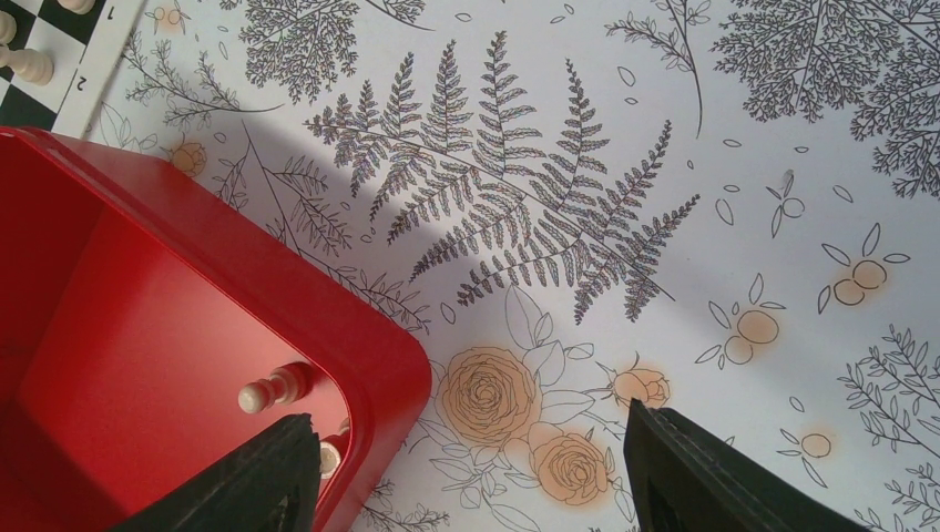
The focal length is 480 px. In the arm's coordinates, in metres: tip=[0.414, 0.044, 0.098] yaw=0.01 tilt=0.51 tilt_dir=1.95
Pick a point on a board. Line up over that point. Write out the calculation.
Board: pixel (83, 39)
Spot straight below the gripper: (531, 365)
Error right in the image ≈ -0.217 m
Error up in the image ≈ 0.152 m
Image right, in the arm's axes = (cos(yaw), sin(yaw)) = (cos(0.01), sin(0.01)) = (1.000, 0.010)
Image up, in the arm's axes = (-sin(yaw), cos(yaw)) = (-0.010, 1.000)
Move = error right · image right + error up · image up = -0.217 · (1.000, 0.010) + 0.152 · (-0.010, 1.000) = (-0.219, 0.150) m
New position = tip + move = (0.414, 0.044) + (-0.219, 0.150) = (0.195, 0.194) m
Distance to move = √((-0.219)² + 0.150²) = 0.265 m
Lined up to begin with (within 0.02 m)? 0.265 ≥ 0.02, so no
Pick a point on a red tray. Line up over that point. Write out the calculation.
Red tray: pixel (161, 304)
Spot straight below the gripper: (531, 365)
Error right in the image ≈ -0.173 m
Error up in the image ≈ 0.023 m
Image right, in the arm's axes = (cos(yaw), sin(yaw)) = (cos(0.01), sin(0.01)) = (1.000, 0.010)
Image up, in the arm's axes = (-sin(yaw), cos(yaw)) = (-0.010, 1.000)
Move = error right · image right + error up · image up = -0.173 · (1.000, 0.010) + 0.023 · (-0.010, 1.000) = (-0.173, 0.021) m
New position = tip + move = (0.414, 0.044) + (-0.173, 0.021) = (0.241, 0.065) m
Distance to move = √((-0.173)² + 0.021²) = 0.174 m
Lined up to begin with (within 0.02 m)? 0.174 ≥ 0.02, so no
